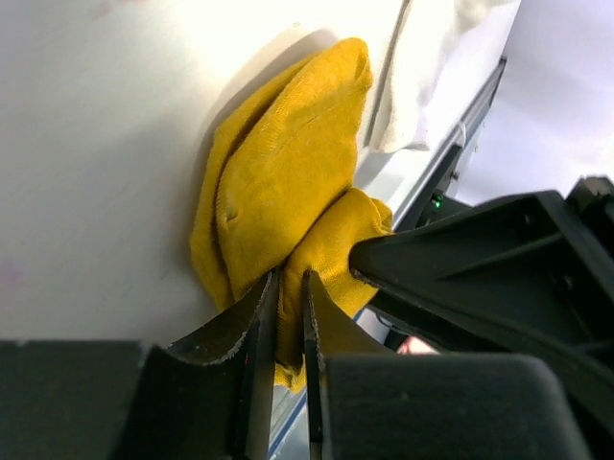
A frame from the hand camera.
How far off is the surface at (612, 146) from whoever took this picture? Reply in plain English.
I'd estimate 50.7 cm.
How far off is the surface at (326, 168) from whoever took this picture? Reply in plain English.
I'd estimate 14.1 cm.
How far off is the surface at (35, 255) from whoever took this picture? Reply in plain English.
I'd estimate 6.7 cm.
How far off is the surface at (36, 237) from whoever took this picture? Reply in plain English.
I'd estimate 6.5 cm.
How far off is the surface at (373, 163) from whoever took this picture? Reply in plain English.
I'd estimate 21.1 cm.
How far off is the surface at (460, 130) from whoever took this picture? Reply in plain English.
I'd estimate 42.0 cm.
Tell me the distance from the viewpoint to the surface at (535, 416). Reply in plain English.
3.0 cm from the camera.
